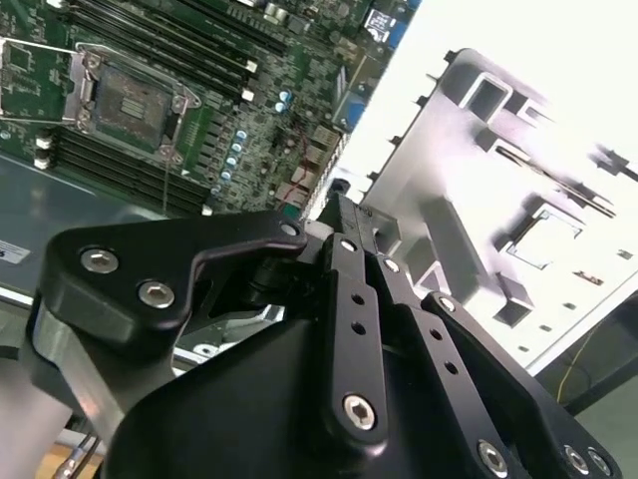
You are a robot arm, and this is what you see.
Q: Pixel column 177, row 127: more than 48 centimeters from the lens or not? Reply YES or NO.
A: NO.
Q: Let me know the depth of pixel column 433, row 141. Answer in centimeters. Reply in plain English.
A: The distance between the lens and pixel column 433, row 141 is 35.1 centimeters.
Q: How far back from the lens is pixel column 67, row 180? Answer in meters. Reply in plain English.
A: Seen from the camera, pixel column 67, row 180 lies at a depth of 0.365 meters.
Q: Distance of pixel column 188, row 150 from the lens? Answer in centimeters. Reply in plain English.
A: The camera sees pixel column 188, row 150 at a depth of 35.0 centimeters.
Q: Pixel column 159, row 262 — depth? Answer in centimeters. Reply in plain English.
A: From the lens, pixel column 159, row 262 is about 7.9 centimeters away.
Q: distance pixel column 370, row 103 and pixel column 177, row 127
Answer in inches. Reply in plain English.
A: Going straight from pixel column 370, row 103 to pixel column 177, row 127 covers 8.3 inches.
